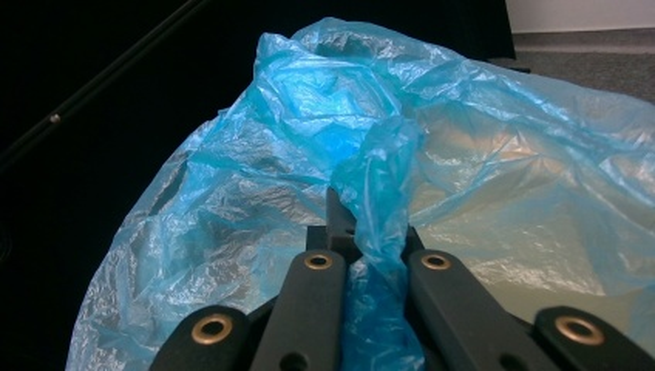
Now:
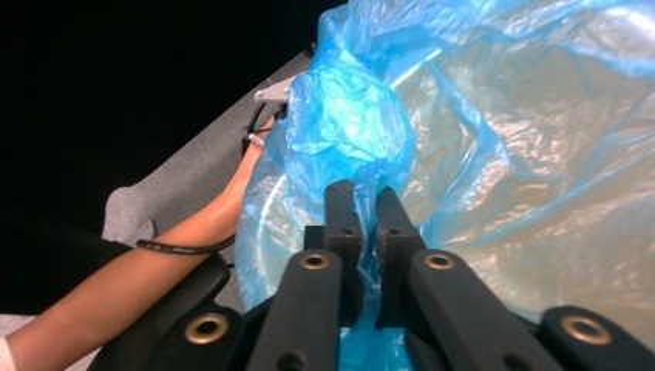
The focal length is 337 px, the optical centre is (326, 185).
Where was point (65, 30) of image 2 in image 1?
[122, 190]
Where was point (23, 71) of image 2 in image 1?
[86, 227]
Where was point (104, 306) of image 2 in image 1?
out of view
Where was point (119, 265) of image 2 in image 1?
out of view
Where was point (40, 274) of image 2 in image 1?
out of view
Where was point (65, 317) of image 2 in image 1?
out of view
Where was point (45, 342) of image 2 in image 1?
out of view
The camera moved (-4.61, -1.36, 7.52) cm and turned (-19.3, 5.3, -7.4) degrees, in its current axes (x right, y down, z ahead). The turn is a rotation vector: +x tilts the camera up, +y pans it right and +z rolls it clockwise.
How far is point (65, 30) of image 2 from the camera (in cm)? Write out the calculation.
Match in image 1: (122, 190)
Lens distortion: small
Corrected for the turn = (122, 190) rotated by (19.3, -5.3, 7.4) degrees = (69, 36)
Parallax in y = 36 − 30 = 6 px, too small to triangulate
Estimated depth ≈ 90.9 cm
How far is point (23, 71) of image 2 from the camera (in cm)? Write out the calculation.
Match in image 1: (86, 227)
Lens distortion: small
Corrected for the turn = (86, 227) rotated by (19.3, -5.3, 7.4) degrees = (30, 74)
Parallax in x = 30 − 23 = 7 px, too small to triangulate
Estimated depth ≈ 92.3 cm
